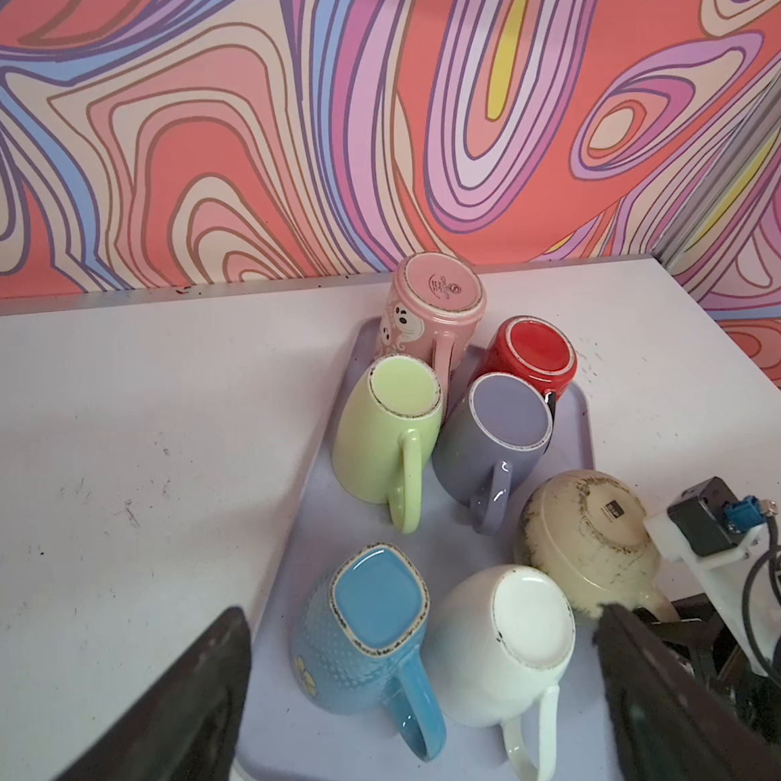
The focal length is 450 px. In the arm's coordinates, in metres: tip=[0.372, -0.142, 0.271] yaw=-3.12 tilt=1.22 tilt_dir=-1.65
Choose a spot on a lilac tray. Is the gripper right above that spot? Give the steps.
Lilac tray: at (300, 745)
Going straight down, the gripper lands at: (308, 761)
Error right in the picture ≈ -0.006 m
Error up in the picture ≈ 0.007 m
Picture right, in the arm's axes = (cos(yaw), sin(yaw)) = (cos(-3.12), sin(-3.12)) = (-1.000, -0.022)
Picture up, in the arm's axes = (-sin(yaw), cos(yaw)) = (0.022, -1.000)
Move = error right · picture right + error up · picture up = -0.006 · (-1.000, -0.022) + 0.007 · (0.022, -1.000) = (0.006, -0.007) m
New position = tip + move = (0.372, -0.142) + (0.006, -0.007) = (0.378, -0.149) m
Length of the move = √(0.006² + (-0.007)²) = 0.009 m
Lined up (within 0.02 m)? 0.009 < 0.02, so yes
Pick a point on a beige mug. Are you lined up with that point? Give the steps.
Beige mug: at (584, 539)
Going straight down, the gripper lands at: (308, 761)
Error right in the picture ≈ 0.166 m
Error up in the picture ≈ 0.110 m
Picture right, in the arm's axes = (cos(yaw), sin(yaw)) = (cos(-3.12), sin(-3.12)) = (-1.000, -0.022)
Picture up, in the arm's axes = (-sin(yaw), cos(yaw)) = (0.022, -1.000)
Move = error right · picture right + error up · picture up = 0.166 · (-1.000, -0.022) + 0.110 · (0.022, -1.000) = (-0.164, -0.114) m
New position = tip + move = (0.372, -0.142) + (-0.164, -0.114) = (0.208, -0.256) m
Length of the move = √((-0.164)² + (-0.114)²) = 0.200 m
Lined up (within 0.02 m)? 0.200 ≥ 0.02, so no
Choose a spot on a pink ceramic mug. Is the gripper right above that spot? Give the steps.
Pink ceramic mug: at (435, 305)
Going straight down, the gripper lands at: (308, 761)
Error right in the picture ≈ 0.050 m
Error up in the picture ≈ 0.270 m
Picture right, in the arm's axes = (cos(yaw), sin(yaw)) = (cos(-3.12), sin(-3.12)) = (-1.000, -0.022)
Picture up, in the arm's axes = (-sin(yaw), cos(yaw)) = (0.022, -1.000)
Move = error right · picture right + error up · picture up = 0.050 · (-1.000, -0.022) + 0.270 · (0.022, -1.000) = (-0.044, -0.271) m
New position = tip + move = (0.372, -0.142) + (-0.044, -0.271) = (0.328, -0.413) m
Length of the move = √((-0.044)² + (-0.271)²) = 0.275 m
Lined up (within 0.02 m)? 0.275 ≥ 0.02, so no
